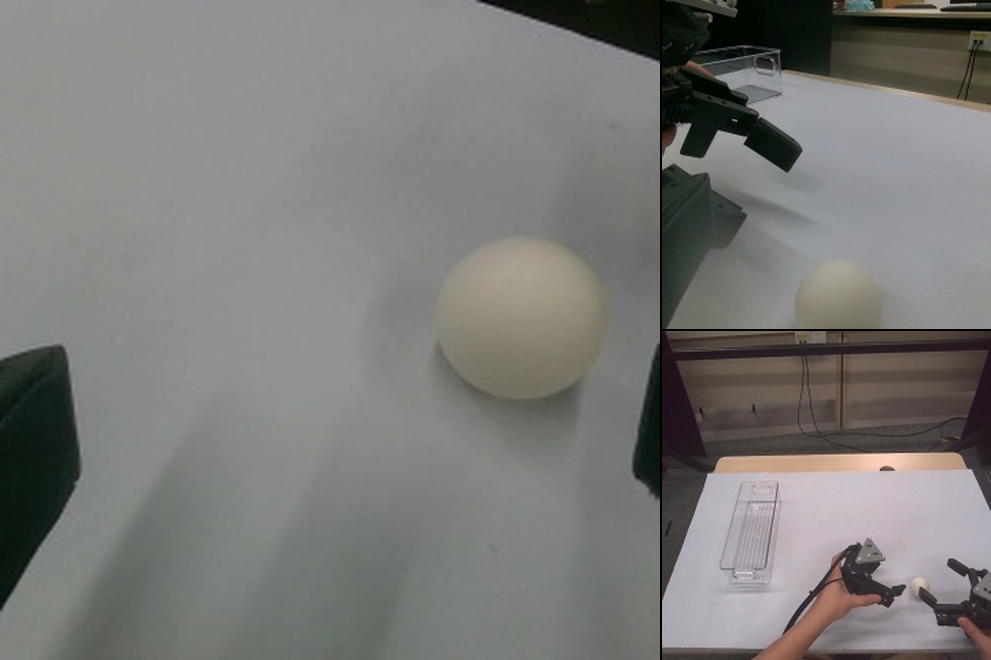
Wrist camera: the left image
Tell me the width of the ball located at column 521, row 320 in the real world. Give it in centimetres.
Answer: 3.7
The ball located at column 521, row 320 — depth (centimetres)?
Answer: 13.5
